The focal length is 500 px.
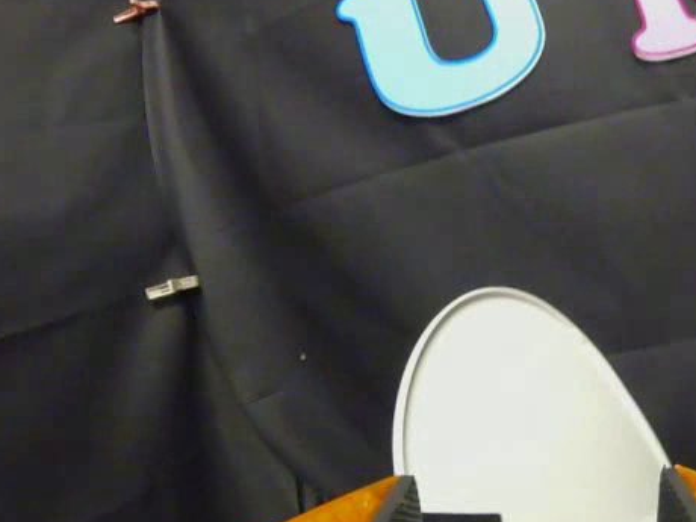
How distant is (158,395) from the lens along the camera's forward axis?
0.948 meters

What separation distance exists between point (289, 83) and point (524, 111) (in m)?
0.435

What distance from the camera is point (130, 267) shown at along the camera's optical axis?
3.174 ft

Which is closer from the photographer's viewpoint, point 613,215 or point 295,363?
point 613,215

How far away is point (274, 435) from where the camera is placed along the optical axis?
1.040 meters

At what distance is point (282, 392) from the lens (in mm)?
1003

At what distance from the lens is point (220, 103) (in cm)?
95.8

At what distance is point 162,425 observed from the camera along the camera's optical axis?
0.940 metres

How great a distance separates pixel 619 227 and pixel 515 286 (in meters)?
0.187

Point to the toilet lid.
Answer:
[525, 441]

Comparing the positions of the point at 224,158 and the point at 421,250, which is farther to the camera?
the point at 224,158

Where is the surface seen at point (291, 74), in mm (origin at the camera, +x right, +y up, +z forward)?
(-128, 378, 852)

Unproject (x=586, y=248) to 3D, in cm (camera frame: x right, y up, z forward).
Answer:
(33.2, 2.2, 63.8)

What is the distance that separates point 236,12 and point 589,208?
2.733 feet

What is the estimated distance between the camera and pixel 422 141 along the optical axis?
74.0cm

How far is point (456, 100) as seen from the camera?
0.699 metres

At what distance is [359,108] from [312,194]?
0.613 feet

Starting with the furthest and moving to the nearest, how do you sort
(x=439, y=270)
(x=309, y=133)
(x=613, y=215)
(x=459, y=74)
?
(x=309, y=133)
(x=439, y=270)
(x=459, y=74)
(x=613, y=215)
